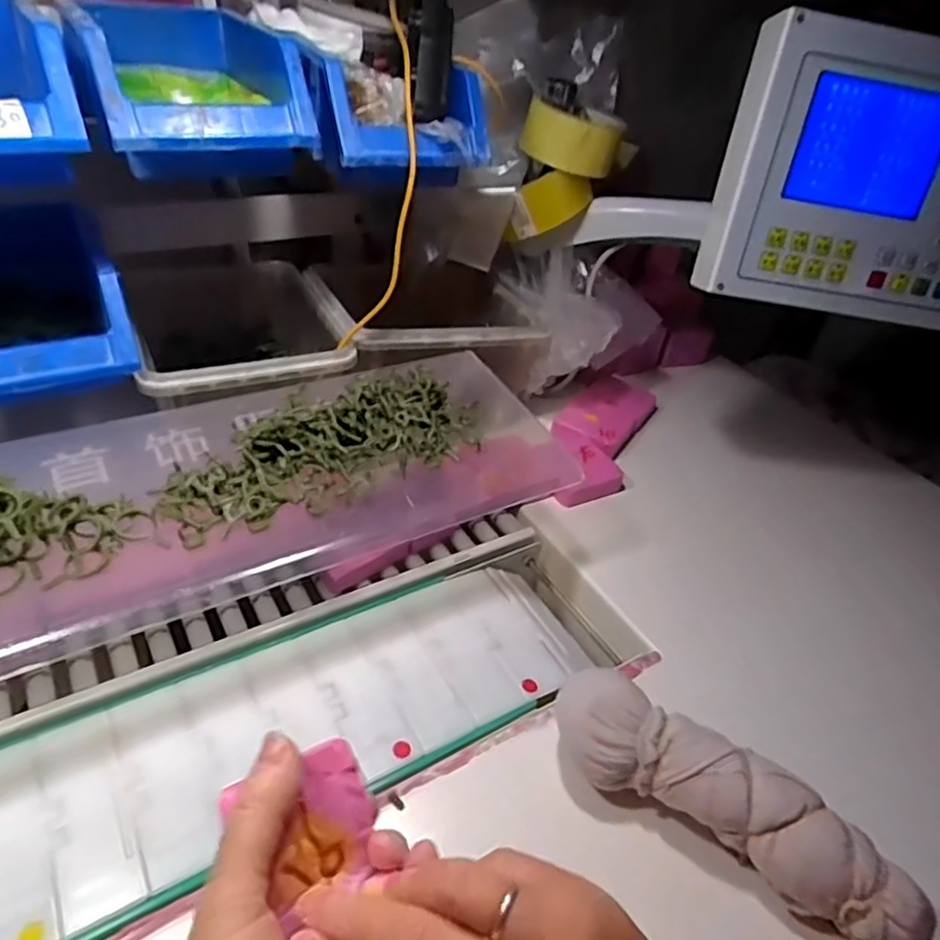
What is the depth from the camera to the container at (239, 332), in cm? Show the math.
Opposite edges: (134, 378), (356, 350)
Physical size parallel to the image plane ≈ 19.6 cm
Size in the image = √((356 - 134)² + (378 - 350)²) = 224 px
Focal length ≈ 660 px
Distance = focal length · physical size / size in the image = 660 · 19.6 / 224 = 57.8 cm
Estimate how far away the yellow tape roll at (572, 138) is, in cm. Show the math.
Opposite edges: (523, 125), (617, 153)
Physical size parallel to the image plane ≈ 9.0 cm
Size in the image = √((617 - 523)² + (153 - 125)²) = 98 px
Distance = focal length · physical size / size in the image = 660 · 9.0 / 98 = 60.6 cm
